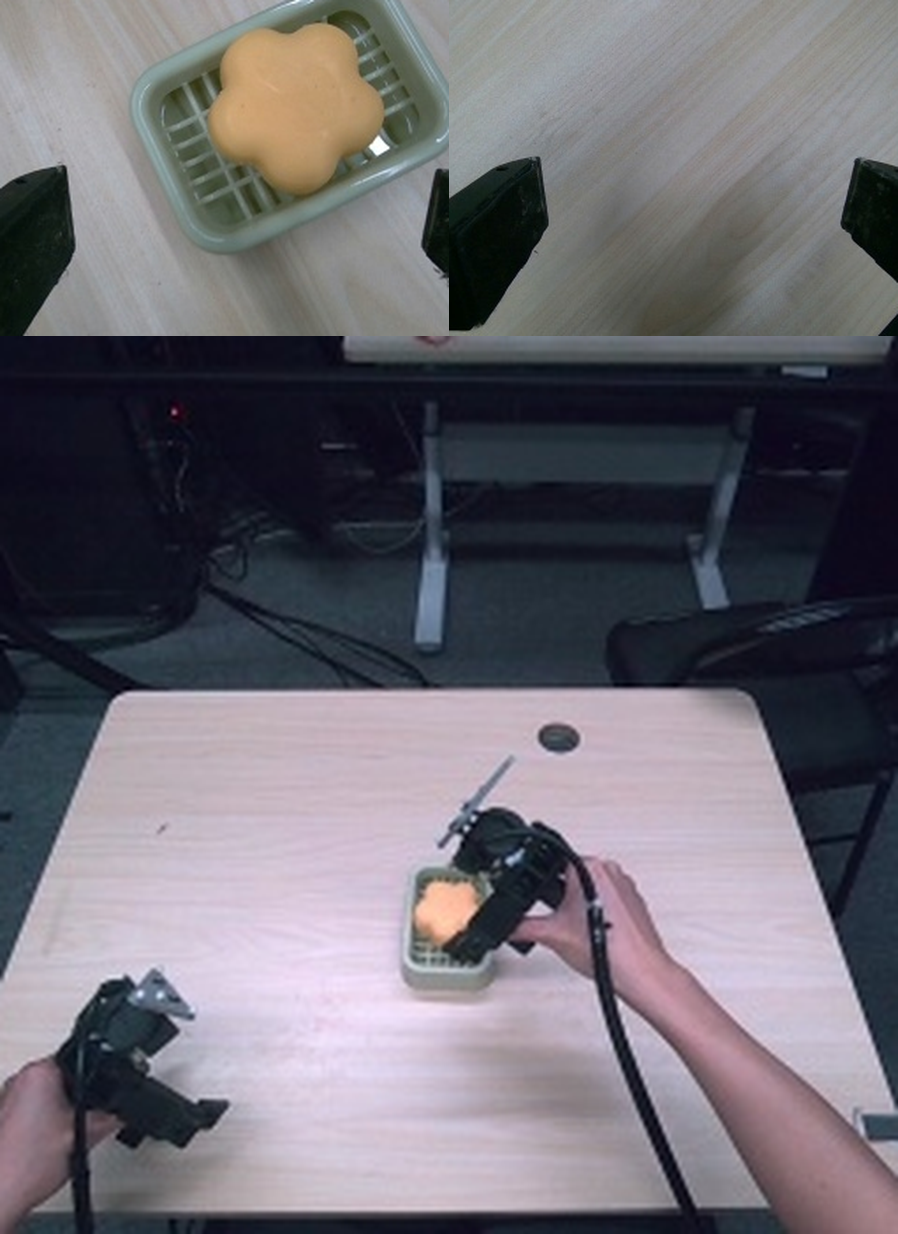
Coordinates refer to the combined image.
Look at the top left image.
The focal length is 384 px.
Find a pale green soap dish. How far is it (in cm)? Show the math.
Location: (169, 148)
Edges: (160, 178), (425, 46)
Apparent span = √((425 − 160)² + (178 − 46)²) = 296 px
True span ≈ 12.1 cm
Depth = focal length × true span / apparent span = 384 × 12.1 / 296 = 15.7 cm
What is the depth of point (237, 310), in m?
0.18
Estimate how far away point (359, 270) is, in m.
0.18
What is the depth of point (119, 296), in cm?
18.1
